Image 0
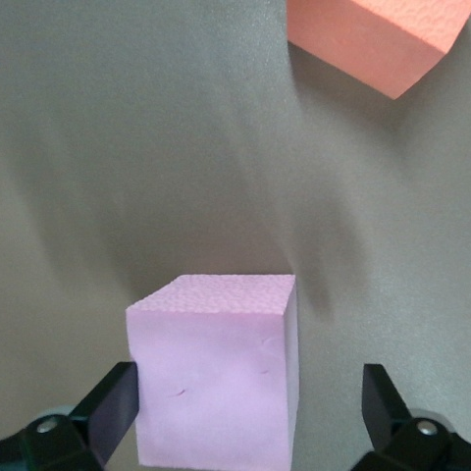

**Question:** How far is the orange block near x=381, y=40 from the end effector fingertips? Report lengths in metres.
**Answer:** From the end effector fingertips to the orange block near x=381, y=40 it is 0.144 metres.

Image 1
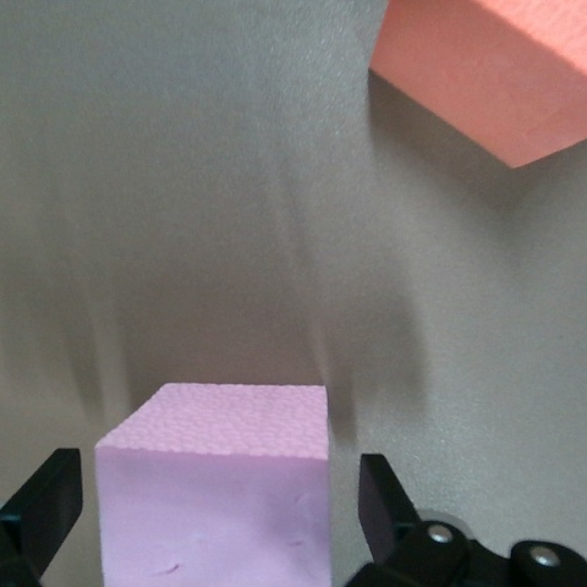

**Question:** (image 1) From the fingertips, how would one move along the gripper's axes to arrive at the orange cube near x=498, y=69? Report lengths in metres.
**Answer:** In gripper coordinates, the offset from the fingertips to the orange cube near x=498, y=69 is 0.070 metres right, 0.121 metres up and 0.041 metres back.

